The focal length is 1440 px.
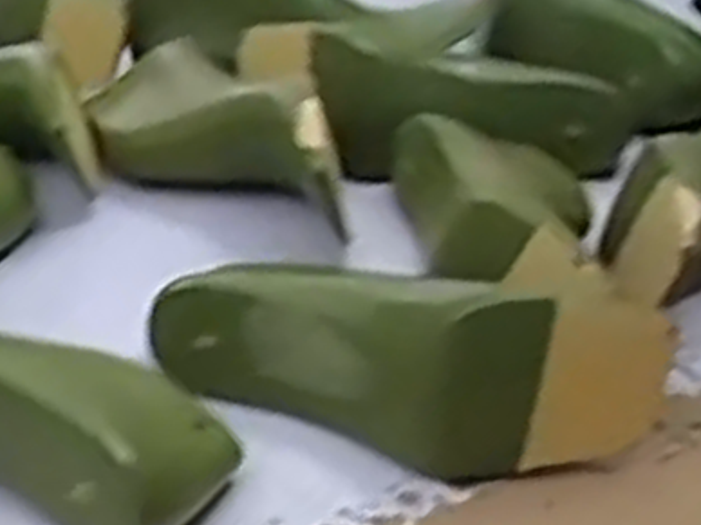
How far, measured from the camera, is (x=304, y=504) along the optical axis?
0.57 metres

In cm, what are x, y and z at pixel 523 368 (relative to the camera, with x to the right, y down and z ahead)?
(6.5, 4.1, 56.7)

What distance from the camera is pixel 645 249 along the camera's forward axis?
63.3cm

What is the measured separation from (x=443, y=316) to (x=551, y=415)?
9.1 cm

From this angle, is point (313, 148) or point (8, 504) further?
point (313, 148)

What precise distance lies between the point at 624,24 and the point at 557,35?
6.7 cm

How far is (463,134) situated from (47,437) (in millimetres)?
290

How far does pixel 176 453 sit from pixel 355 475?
7.9cm

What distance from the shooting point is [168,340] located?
622mm

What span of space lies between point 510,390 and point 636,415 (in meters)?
0.07

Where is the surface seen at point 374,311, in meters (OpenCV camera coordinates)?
(0.009, 0.020, 0.591)

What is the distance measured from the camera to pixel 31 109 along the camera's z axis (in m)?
0.75

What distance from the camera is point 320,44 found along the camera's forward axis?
0.78 m

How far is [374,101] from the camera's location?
0.79 m

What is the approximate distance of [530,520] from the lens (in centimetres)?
56.1

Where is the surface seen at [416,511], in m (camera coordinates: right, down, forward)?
(0.025, 0.097, 0.568)

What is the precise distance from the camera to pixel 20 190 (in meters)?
0.74

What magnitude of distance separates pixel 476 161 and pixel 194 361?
181mm

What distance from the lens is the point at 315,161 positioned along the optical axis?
2.258 feet
